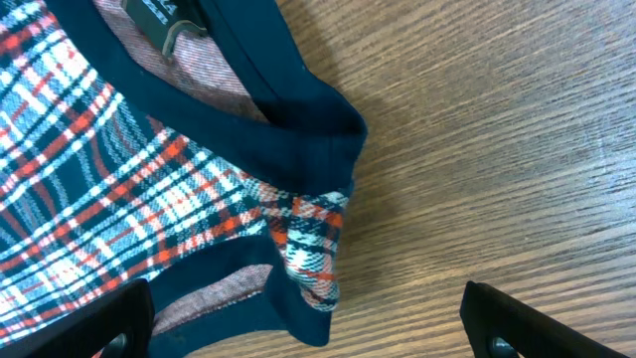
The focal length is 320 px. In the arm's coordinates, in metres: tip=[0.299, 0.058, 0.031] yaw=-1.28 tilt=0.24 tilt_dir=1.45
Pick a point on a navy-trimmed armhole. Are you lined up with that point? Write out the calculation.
Navy-trimmed armhole: pixel (296, 152)
Where the gripper would land: (321, 275)
Error right in the picture: about -0.010 m
Error up in the picture: about 0.039 m
Picture right, in the arm's axes = (cos(yaw), sin(yaw)) = (cos(-1.28), sin(-1.28)) = (0.287, -0.958)
Picture up, in the arm's axes = (-sin(yaw), cos(yaw)) = (0.958, 0.287)
Move = error right * picture right + error up * picture up = -0.010 * (0.287, -0.958) + 0.039 * (0.958, 0.287) = (0.034, 0.021) m
New position = tip + move = (0.299, 0.058) + (0.034, 0.021) = (0.333, 0.079) m
Length of the move = sqrt(0.034^2 + 0.021^2) = 0.040 m
Lined up (within 0.02 m)? 0.040 >= 0.02, so no
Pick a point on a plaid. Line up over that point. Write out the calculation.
Plaid: pixel (122, 198)
Where the gripper would land: (321, 275)
Error right in the picture: about -0.102 m
Error up in the picture: about 0.005 m
Picture right, in the arm's axes = (cos(yaw), sin(yaw)) = (cos(-1.28), sin(-1.28)) = (0.287, -0.958)
Picture up, in the arm's axes = (-sin(yaw), cos(yaw)) = (0.958, 0.287)
Move = error right * picture right + error up * picture up = -0.102 * (0.287, -0.958) + 0.005 * (0.958, 0.287) = (-0.024, 0.099) m
New position = tip + move = (0.299, 0.058) + (-0.024, 0.099) = (0.275, 0.157) m
Length of the move = sqrt((-0.024)^2 + 0.099^2) = 0.102 m
Lined up before the move (within 0.02 m)? 0.102 >= 0.02, so no
